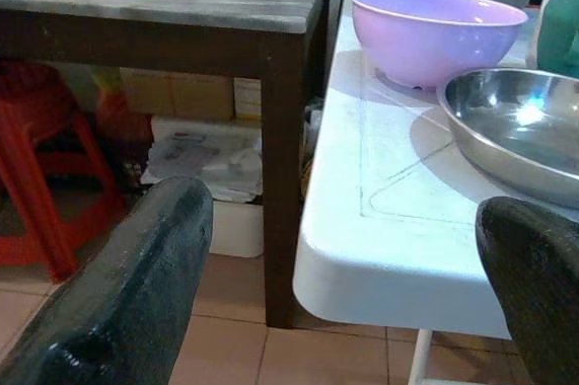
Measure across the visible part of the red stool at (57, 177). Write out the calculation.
Actual span ≈ 51.3 cm
Edge pixels: (57, 72), (57, 281)
Span in the image = 281 − 72 = 209 px
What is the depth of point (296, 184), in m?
0.722
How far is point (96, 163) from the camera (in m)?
1.099
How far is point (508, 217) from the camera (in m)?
0.089
